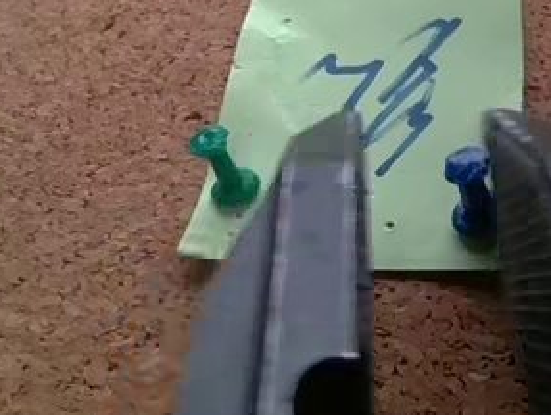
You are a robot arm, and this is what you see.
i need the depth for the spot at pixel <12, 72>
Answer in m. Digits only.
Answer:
0.150
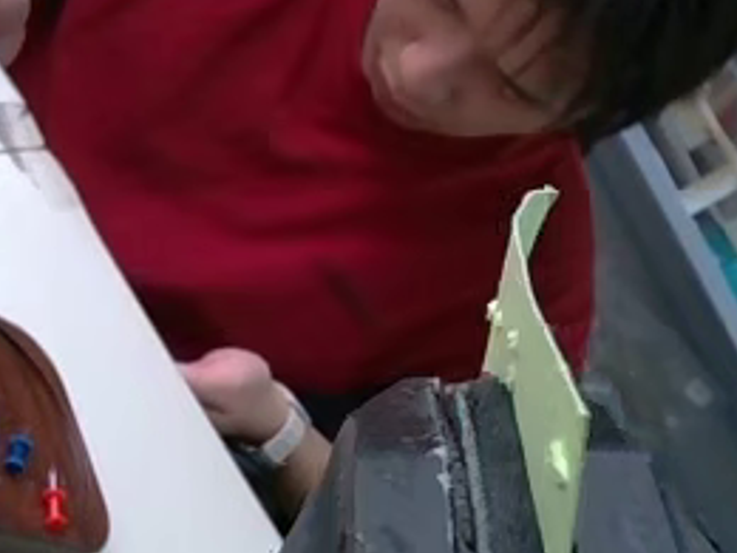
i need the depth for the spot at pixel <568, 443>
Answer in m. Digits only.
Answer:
0.070
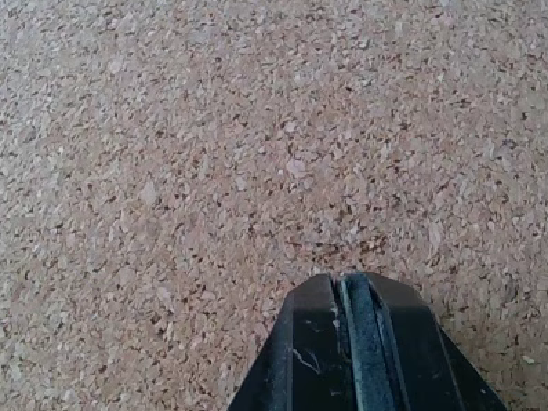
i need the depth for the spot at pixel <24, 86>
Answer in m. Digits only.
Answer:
0.142
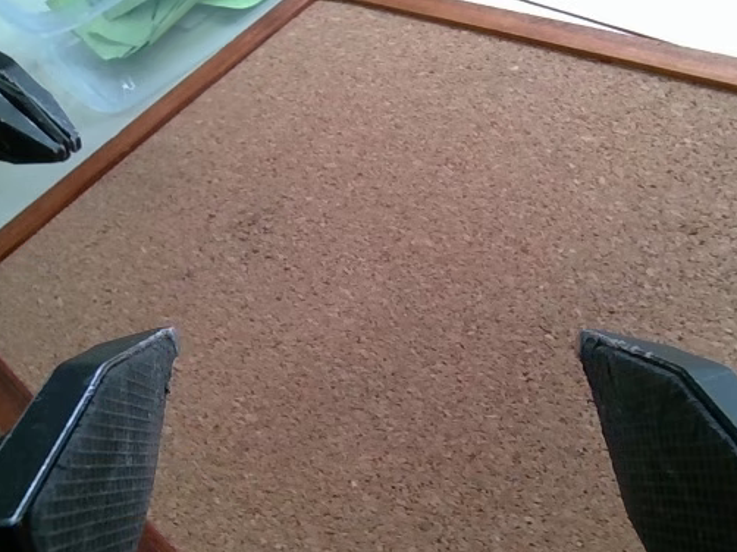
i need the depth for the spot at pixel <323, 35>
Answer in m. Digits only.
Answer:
0.321
